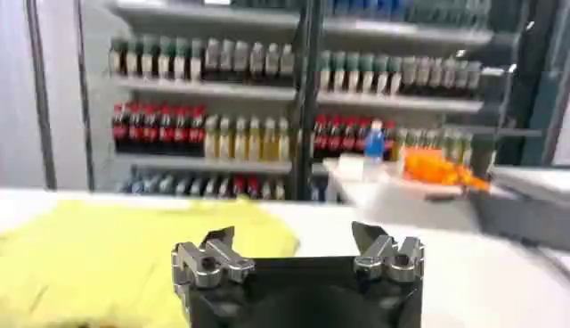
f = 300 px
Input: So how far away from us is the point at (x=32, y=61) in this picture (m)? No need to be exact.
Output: It's 1.80 metres away.
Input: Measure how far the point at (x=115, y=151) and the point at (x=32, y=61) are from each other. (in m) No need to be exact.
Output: Straight line: 1.01 metres.
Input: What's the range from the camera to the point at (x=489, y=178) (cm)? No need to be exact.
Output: Estimated at 142 centimetres.
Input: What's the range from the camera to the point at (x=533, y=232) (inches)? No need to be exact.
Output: Depth: 26 inches.
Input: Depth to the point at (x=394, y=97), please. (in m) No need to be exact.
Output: 1.47 metres or so.
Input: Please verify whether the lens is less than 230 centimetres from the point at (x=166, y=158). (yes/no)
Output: yes
